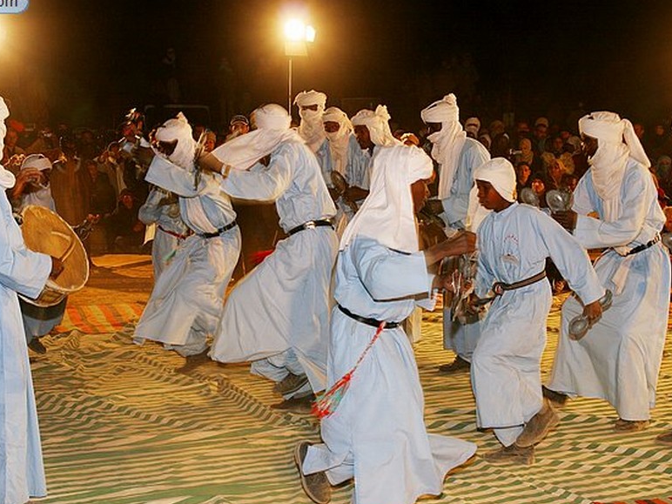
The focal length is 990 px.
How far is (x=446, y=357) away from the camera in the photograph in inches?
333

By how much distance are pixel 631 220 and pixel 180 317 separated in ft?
11.5

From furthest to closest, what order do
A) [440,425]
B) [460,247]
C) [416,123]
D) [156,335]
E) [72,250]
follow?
[416,123]
[156,335]
[440,425]
[72,250]
[460,247]

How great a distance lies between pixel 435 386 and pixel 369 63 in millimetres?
13864

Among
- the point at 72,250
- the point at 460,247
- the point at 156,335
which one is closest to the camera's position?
the point at 460,247

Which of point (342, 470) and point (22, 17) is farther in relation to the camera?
point (22, 17)

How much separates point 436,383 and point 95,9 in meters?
15.5

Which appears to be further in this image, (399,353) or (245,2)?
(245,2)

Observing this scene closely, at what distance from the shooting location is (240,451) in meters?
5.90

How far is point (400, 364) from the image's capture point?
179 inches

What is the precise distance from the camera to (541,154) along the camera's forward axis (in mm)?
14677

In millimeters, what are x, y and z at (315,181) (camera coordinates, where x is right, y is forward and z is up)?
(-143, 6911, 490)

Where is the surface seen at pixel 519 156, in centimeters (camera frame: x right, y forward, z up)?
(249, 1363, 130)

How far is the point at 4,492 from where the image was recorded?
471cm

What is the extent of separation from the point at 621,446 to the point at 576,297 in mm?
946

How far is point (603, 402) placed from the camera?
7043 millimetres

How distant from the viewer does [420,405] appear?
4587 mm

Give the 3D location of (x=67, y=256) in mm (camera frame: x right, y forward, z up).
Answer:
(-1460, 5346, -23)

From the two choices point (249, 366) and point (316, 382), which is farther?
point (249, 366)

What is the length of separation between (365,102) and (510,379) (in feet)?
37.9

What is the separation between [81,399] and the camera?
6.98 metres

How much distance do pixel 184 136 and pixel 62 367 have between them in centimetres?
213

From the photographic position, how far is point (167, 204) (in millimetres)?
8454
